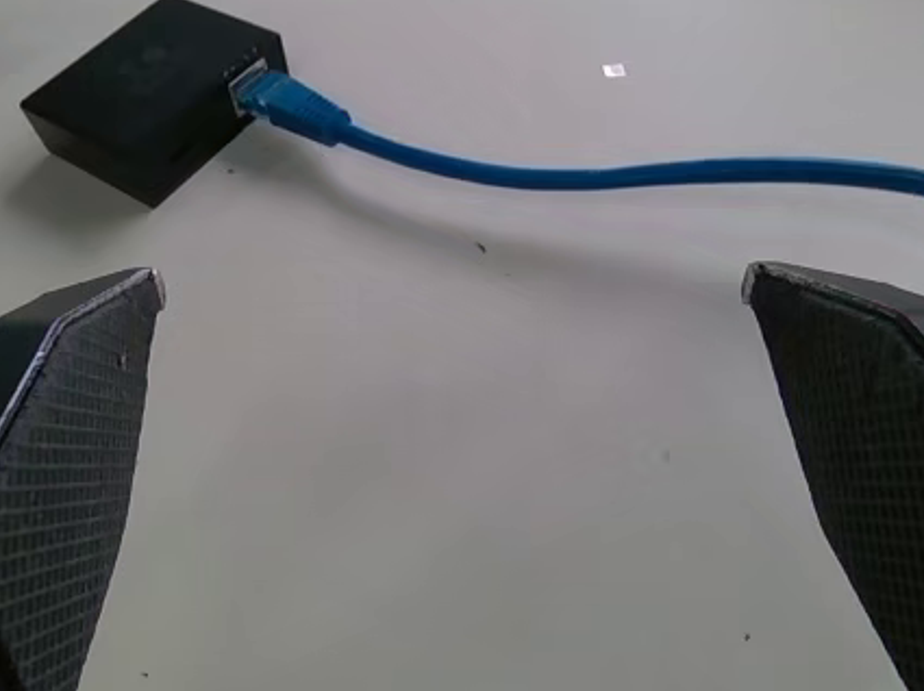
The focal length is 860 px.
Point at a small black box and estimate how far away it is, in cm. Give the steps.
Position in the image: (138, 111)
Endpoints: (78, 165), (240, 20)
Size in pixels = sqrt((240 - 78)^2 + (165 - 20)^2) = 217 px
True size: about 5.7 cm
Depth = focal length * true size / size in pixels = 860 * 5.7 / 217 = 22.6 cm
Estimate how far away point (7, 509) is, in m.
0.063
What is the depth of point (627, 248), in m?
0.179
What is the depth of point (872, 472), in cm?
7.6
